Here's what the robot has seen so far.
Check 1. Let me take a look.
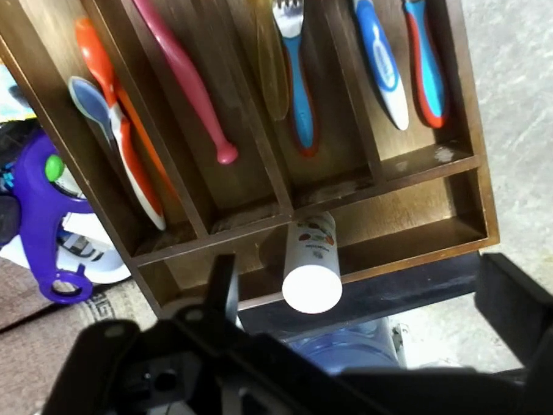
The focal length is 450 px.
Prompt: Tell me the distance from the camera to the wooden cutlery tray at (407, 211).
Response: 0.374 m

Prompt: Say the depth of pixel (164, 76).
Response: 0.323 m

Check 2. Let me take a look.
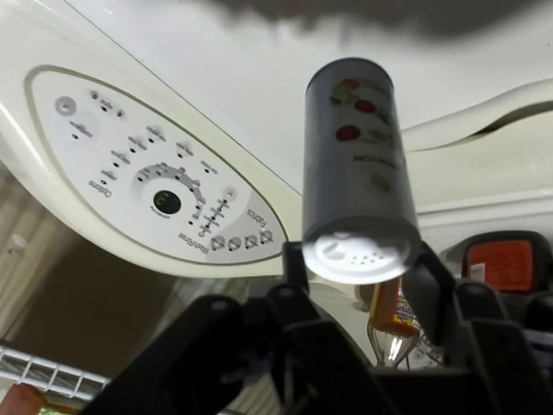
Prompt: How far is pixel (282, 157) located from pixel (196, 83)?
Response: 0.132 m

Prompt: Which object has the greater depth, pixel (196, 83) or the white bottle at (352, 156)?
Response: pixel (196, 83)

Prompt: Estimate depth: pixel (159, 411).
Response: 0.084 m

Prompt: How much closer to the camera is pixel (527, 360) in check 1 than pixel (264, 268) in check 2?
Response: 0.463 m

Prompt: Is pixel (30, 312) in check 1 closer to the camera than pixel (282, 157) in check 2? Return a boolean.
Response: false

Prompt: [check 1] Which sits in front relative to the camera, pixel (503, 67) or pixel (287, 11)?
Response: pixel (287, 11)

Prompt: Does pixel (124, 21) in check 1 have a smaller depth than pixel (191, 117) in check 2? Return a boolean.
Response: true

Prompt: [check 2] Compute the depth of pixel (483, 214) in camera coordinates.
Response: 0.515 m

